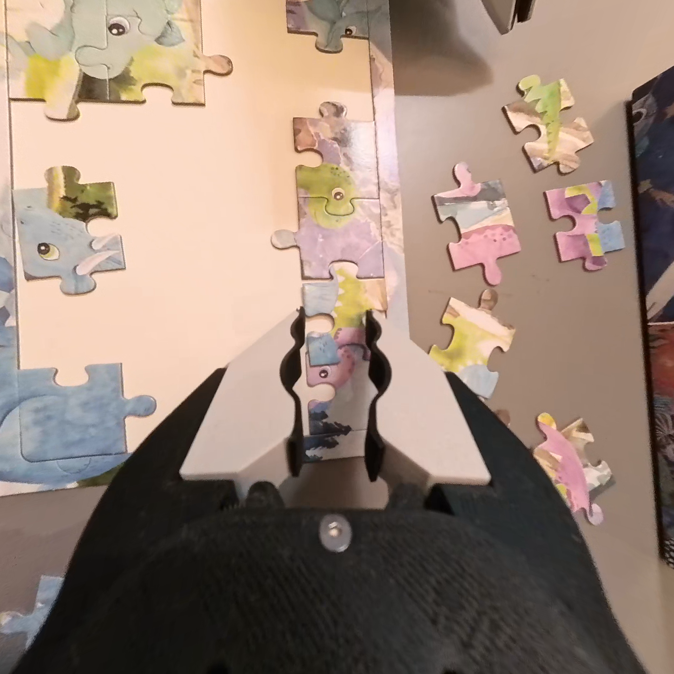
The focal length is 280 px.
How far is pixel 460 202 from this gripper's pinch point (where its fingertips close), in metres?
0.101

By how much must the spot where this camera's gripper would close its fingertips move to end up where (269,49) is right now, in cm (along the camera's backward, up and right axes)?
(-0.6, 14.7, -3.8)

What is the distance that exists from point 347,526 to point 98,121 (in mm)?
215

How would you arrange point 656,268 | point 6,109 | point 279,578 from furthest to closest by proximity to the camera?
point 656,268 → point 6,109 → point 279,578

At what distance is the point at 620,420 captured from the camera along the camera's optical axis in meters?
0.179

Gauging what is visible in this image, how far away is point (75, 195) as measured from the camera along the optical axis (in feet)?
0.471

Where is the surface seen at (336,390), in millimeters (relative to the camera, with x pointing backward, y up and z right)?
(-158, -30, 0)

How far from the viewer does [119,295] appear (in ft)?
0.477

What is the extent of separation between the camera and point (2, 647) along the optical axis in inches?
5.31

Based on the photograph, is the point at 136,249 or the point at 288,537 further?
the point at 136,249

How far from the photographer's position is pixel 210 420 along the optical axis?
75 mm

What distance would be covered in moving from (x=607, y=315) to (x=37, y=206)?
32.9cm

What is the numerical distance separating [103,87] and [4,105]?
4.7 centimetres

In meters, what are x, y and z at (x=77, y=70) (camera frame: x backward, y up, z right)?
(-0.145, 0.137, -0.133)

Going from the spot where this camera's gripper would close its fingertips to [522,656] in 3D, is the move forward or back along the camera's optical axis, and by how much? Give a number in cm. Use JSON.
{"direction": "back", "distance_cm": 11.5}

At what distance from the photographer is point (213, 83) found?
15.5cm

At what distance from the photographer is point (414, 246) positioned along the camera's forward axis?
167 mm

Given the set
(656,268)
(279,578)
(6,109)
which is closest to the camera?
(279,578)

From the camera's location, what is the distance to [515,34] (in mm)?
178

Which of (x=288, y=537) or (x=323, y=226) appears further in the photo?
(x=323, y=226)

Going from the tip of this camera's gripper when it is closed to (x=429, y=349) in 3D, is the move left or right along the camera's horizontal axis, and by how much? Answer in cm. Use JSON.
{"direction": "right", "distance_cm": 5.4}

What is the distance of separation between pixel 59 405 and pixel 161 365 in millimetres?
51

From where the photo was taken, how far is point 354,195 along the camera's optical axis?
0.162 meters

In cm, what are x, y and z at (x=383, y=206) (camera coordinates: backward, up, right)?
(-16.5, 7.6, 2.7)

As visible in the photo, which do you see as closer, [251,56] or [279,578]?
[279,578]

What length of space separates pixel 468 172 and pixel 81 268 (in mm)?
220

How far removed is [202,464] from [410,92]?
21.6cm
